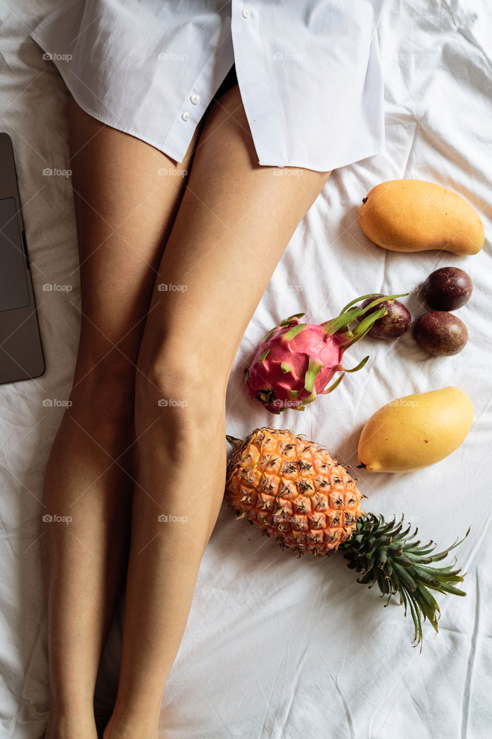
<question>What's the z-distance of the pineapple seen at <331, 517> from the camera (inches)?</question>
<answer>Depth: 28.6 in.</answer>
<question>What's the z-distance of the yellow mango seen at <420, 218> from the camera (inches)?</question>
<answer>Depth: 32.0 in.</answer>
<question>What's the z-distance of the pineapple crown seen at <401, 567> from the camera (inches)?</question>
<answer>Depth: 29.5 in.</answer>
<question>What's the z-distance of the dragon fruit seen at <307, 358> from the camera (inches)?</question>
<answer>Depth: 29.8 in.</answer>
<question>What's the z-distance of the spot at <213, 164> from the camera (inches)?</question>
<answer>Depth: 27.7 in.</answer>
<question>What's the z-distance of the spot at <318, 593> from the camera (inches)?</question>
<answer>Depth: 32.1 in.</answer>
